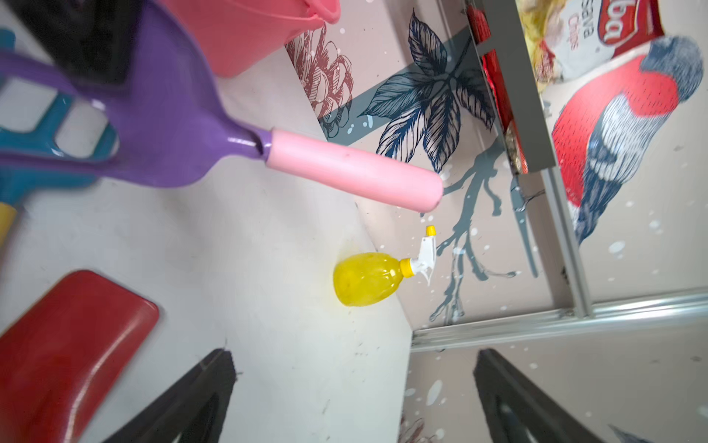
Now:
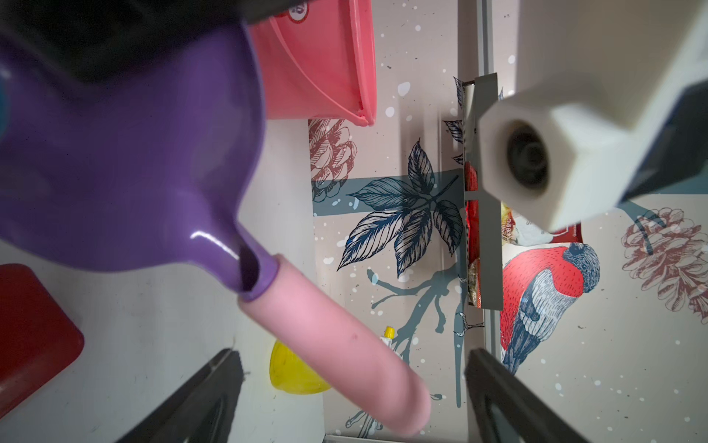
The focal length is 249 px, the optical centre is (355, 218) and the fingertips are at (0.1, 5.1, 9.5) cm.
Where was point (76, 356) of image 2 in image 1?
[154, 324]
